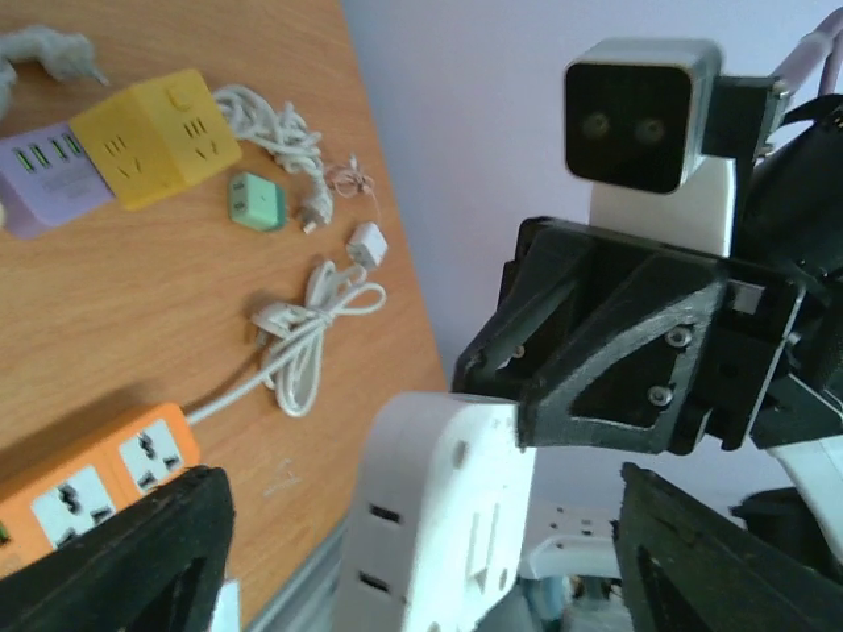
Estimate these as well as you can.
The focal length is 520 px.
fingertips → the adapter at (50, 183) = 0.300 m
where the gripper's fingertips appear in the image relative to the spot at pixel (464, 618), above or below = above
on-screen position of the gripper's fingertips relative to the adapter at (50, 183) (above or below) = below
